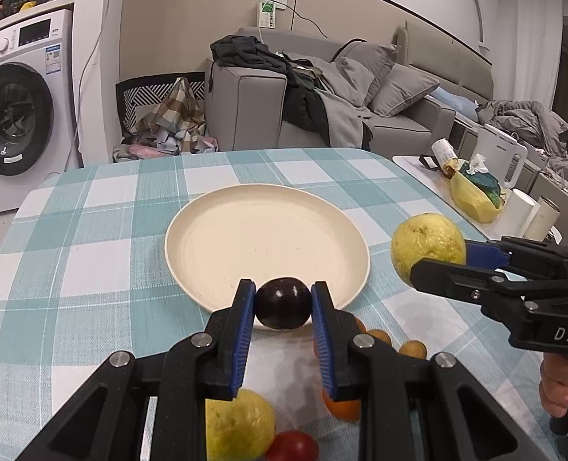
Judge whether point 315,398 lies more than 0.37 m away from the camera. Answer: No.
How far is point 266,320 located from point 484,229, in m? Number only. Answer: 0.675
What's the range from the camera to point 484,229, in m? Number only. Answer: 0.551
